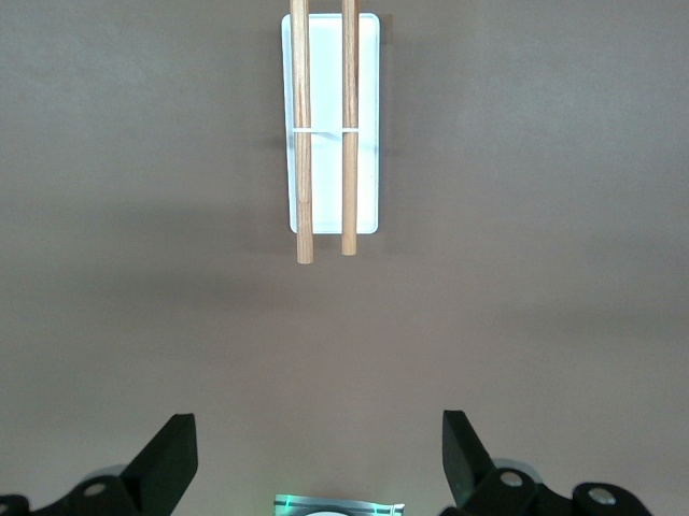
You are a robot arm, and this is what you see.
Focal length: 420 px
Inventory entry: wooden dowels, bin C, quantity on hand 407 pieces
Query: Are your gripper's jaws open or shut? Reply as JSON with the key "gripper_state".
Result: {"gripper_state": "open"}
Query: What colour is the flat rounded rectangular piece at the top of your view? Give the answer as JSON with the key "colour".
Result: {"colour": "white"}
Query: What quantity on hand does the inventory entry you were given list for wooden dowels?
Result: 407 pieces
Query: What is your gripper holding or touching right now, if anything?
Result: Nothing
Query: Is it the case that the spot located at (323,129) is closer to the camera than the surface at (172,266)? Answer yes or no.
Result: Yes.
Query: The surface at (95,269) is how far from the surface at (205,448)? (in mm)
Result: 295 mm.
Query: Let me check the distance from the surface at (270,345) to the spot located at (323,129). (in mm)
Result: 285 mm.
